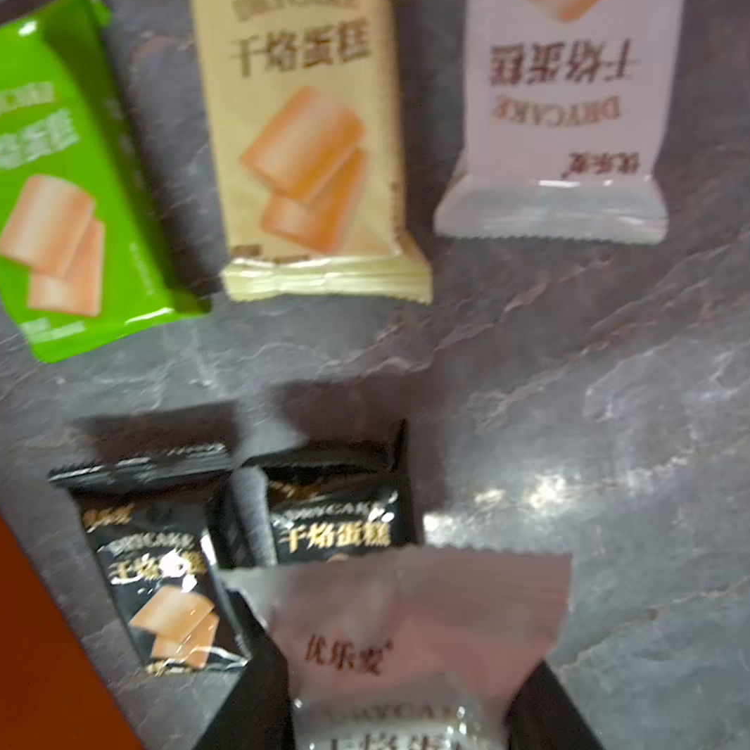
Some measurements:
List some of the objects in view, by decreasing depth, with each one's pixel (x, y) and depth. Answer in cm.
1. black snack packet: [151, 524]; 14.2 cm
2. black snack packet: [325, 501]; 13.0 cm

